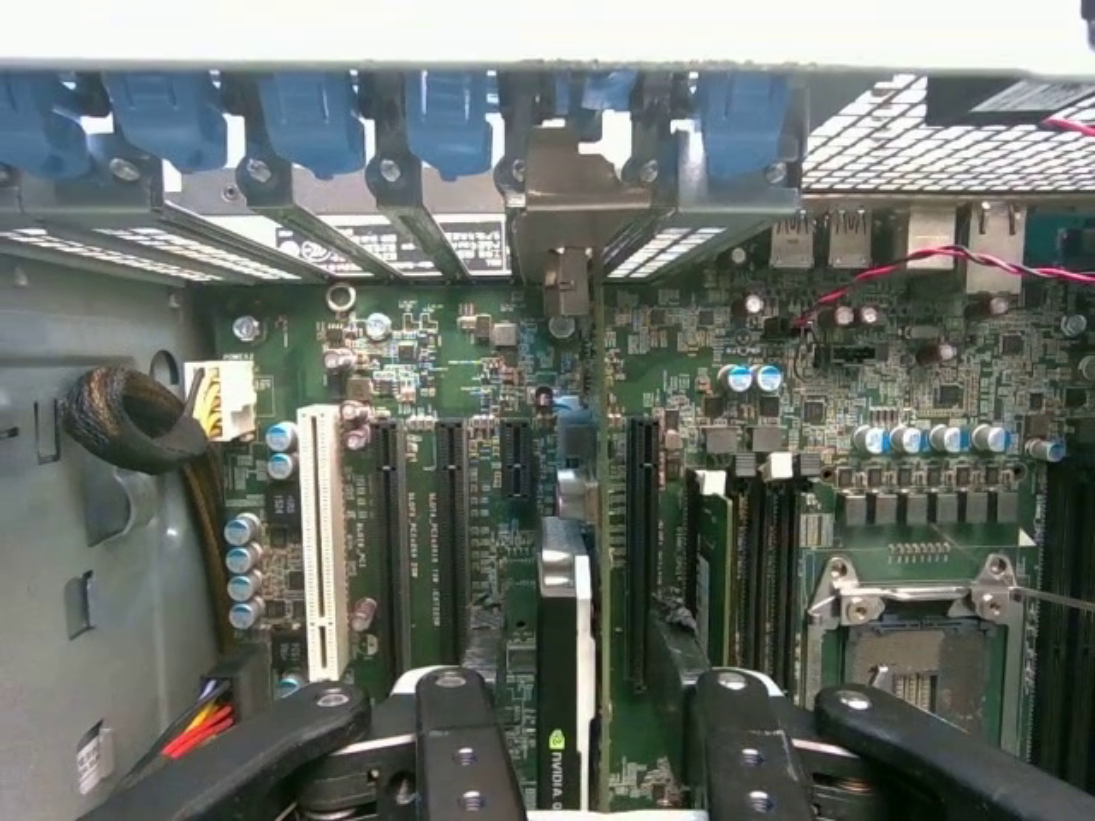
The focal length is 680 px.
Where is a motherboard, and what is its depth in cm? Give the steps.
Position in the image: (796, 483)
Edge pixels: (235, 573), (1044, 476)
Size in the image = sqrt((1044 - 235)^2 + (573 - 476)^2) = 815 px
Physical size: about 27.1 cm
Depth = focal length * physical size / size in the image = 680 * 27.1 / 815 = 22.6 cm
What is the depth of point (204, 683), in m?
0.20
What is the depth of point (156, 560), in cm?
19.2
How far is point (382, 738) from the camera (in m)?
0.09
